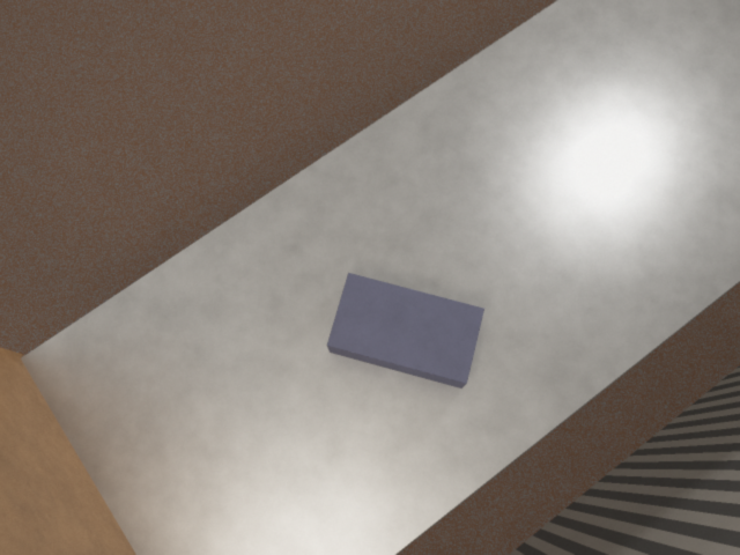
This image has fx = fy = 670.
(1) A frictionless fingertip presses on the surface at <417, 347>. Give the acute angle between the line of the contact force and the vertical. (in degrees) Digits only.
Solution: 0
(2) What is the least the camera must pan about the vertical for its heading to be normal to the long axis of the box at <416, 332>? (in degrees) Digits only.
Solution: 15
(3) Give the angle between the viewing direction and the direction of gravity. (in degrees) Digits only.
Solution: 16
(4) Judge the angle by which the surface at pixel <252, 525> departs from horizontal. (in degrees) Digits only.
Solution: 0
